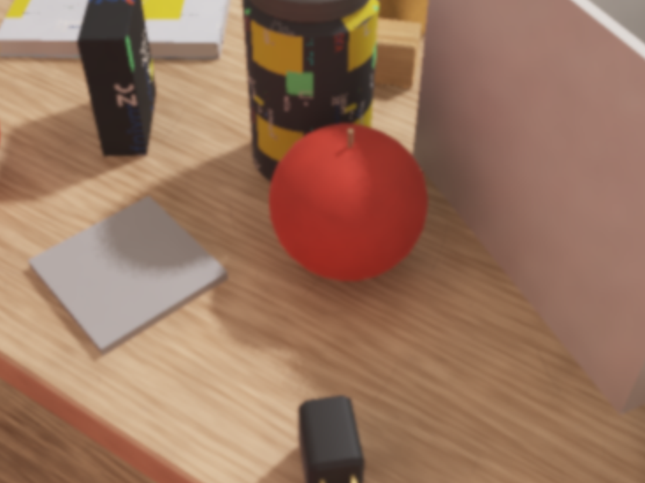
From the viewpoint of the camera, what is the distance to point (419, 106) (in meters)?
0.498

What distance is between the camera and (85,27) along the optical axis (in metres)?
0.473

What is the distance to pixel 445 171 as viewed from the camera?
1.619 ft

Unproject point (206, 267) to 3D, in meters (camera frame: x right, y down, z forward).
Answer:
(-0.062, 0.014, 0.459)

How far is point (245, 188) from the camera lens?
0.510 meters

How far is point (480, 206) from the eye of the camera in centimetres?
46.8

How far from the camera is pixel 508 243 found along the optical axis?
452 mm

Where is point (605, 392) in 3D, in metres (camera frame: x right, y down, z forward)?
(0.134, 0.071, 0.412)

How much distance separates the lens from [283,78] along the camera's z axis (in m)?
0.442

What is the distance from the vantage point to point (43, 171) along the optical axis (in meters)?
0.519

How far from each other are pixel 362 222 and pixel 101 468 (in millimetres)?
1094
